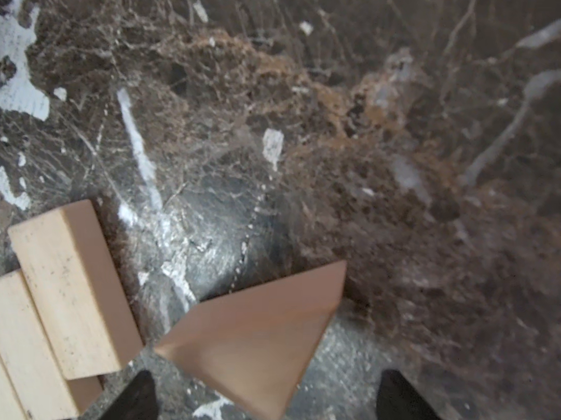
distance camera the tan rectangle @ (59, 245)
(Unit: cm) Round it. approximately 12cm
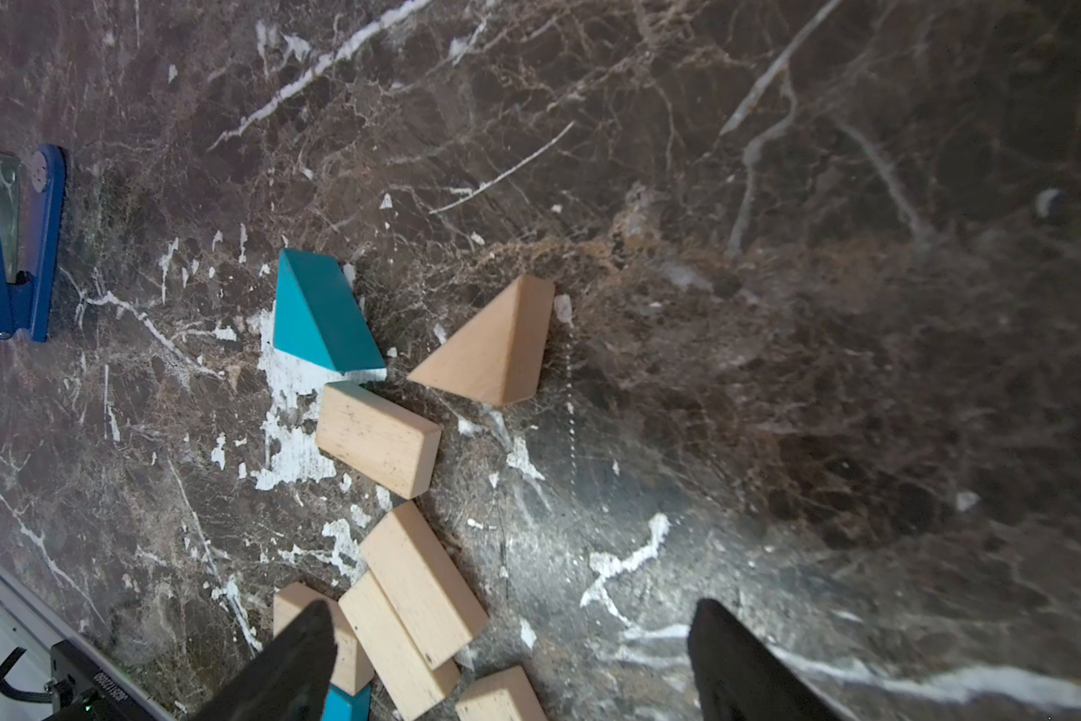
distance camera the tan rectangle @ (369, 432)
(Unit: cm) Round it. approximately 19cm
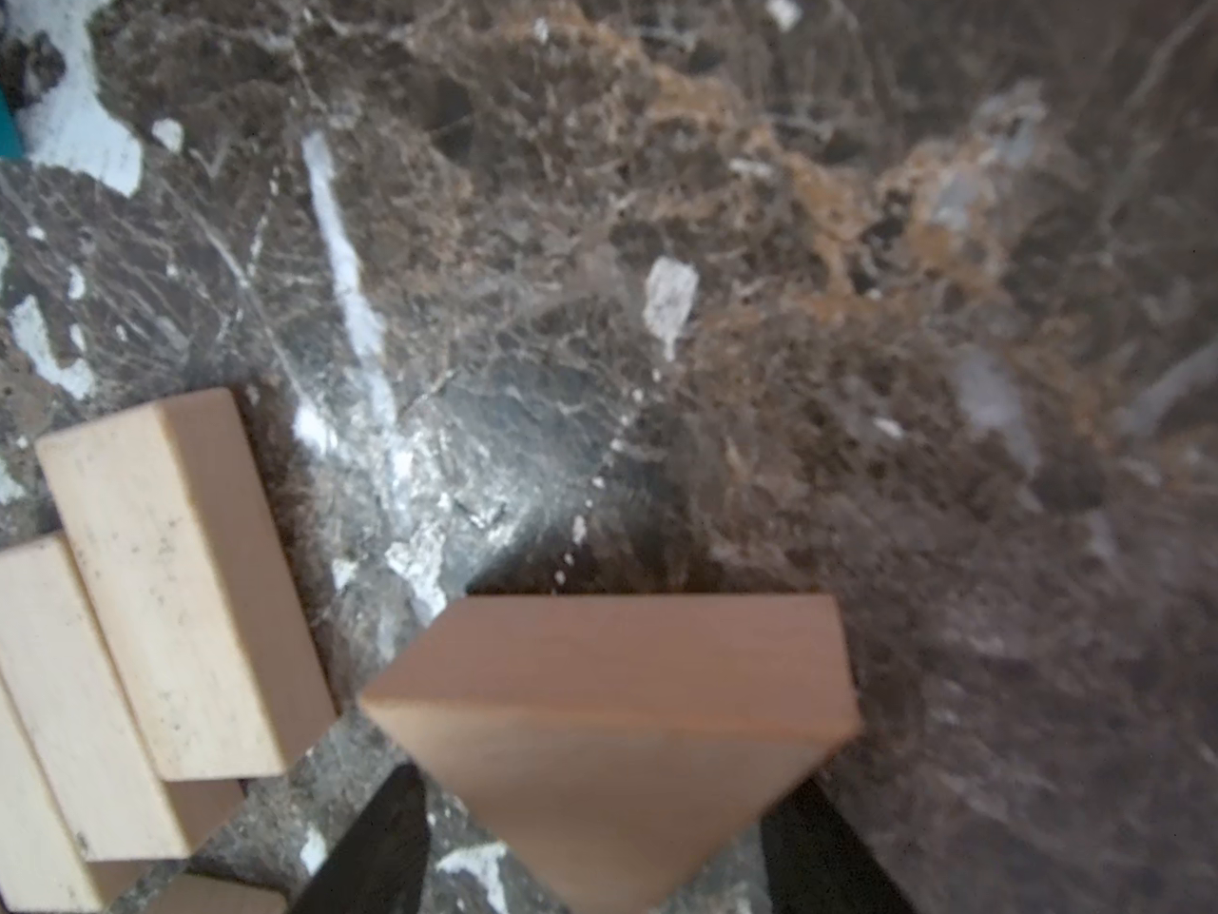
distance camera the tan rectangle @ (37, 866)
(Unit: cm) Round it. approximately 13cm
